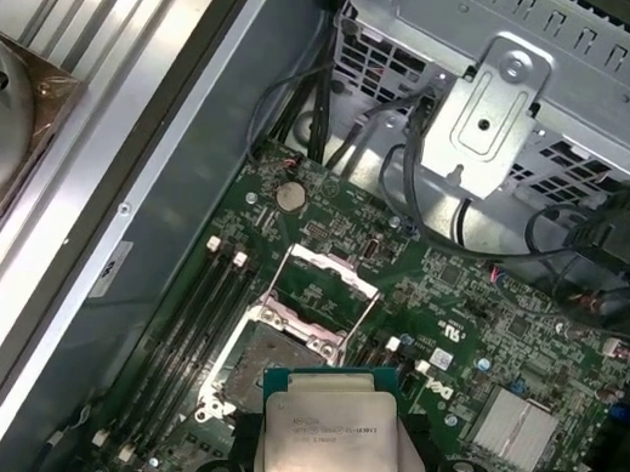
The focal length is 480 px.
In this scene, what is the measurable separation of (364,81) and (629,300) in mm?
229

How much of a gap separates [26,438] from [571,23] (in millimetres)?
361

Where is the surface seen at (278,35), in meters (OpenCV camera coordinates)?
(-0.019, -0.105, 0.254)

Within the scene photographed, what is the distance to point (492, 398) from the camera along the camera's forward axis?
0.323m

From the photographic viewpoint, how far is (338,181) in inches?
13.31

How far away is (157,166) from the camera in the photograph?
0.613 feet

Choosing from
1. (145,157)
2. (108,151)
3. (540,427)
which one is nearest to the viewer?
(145,157)

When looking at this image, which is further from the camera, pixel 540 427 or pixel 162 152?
pixel 540 427

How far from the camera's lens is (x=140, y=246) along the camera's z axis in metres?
0.232

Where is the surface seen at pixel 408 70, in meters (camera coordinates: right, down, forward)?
(0.055, -0.097, 0.287)

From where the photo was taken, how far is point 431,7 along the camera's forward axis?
0.264 m

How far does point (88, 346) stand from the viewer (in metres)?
0.249

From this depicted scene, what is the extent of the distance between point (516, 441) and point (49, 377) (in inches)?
11.18

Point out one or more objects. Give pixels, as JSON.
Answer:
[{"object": "cpu cover", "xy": [331, 279]}]

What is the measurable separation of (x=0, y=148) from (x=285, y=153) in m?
0.196

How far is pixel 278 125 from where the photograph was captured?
13.88 inches

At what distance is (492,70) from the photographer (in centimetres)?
26.2

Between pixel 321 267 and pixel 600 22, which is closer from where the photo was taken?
pixel 600 22
